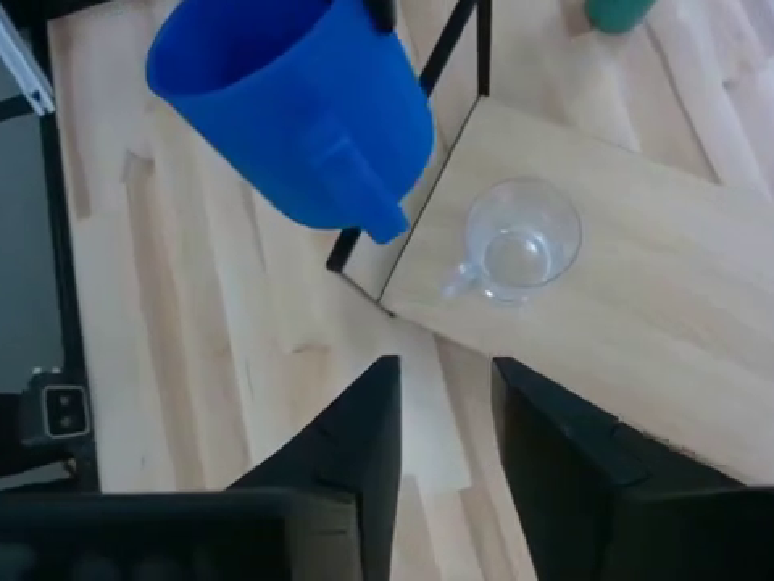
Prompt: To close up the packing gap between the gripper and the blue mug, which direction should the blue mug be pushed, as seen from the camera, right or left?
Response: Right.

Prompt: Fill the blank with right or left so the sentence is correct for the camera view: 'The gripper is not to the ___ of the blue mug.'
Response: Left.

